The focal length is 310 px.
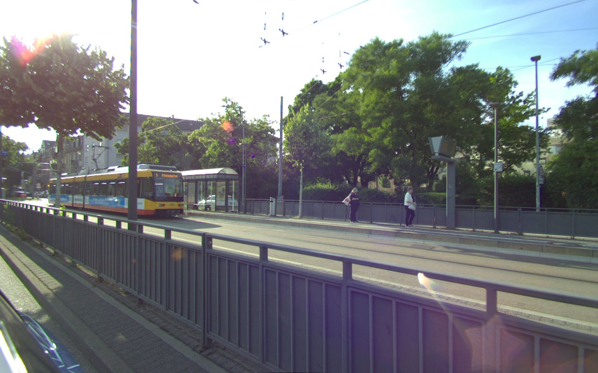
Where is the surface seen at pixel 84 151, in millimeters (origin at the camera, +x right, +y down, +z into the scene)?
(-48520, -7746, 71937)

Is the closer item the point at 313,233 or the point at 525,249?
the point at 525,249

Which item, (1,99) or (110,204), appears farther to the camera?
(110,204)

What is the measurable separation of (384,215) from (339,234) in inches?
121

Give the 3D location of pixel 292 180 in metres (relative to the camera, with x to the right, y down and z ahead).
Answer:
(-0.24, -0.60, 35.13)

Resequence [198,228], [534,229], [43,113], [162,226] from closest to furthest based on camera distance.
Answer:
[43,113]
[534,229]
[198,228]
[162,226]

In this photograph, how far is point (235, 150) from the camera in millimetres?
35269

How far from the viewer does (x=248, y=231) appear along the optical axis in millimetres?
13190

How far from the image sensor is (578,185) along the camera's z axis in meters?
15.6

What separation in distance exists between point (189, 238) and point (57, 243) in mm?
4975

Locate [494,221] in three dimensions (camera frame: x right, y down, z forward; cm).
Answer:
(727, 126, 1129)

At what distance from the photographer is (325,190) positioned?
2983 centimetres

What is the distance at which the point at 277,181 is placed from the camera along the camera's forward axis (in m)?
34.4

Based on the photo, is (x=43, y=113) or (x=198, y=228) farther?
(x=198, y=228)

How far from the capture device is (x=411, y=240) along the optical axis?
10.4 m

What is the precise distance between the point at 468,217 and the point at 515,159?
87.8 ft

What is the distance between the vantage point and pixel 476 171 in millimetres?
30294

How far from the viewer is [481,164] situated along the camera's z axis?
31.0 metres

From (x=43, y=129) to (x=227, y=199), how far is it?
13315mm

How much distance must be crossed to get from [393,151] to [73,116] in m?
19.0

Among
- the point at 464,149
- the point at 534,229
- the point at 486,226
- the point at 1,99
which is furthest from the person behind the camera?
the point at 464,149

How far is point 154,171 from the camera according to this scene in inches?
717

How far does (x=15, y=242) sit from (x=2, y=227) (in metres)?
4.76
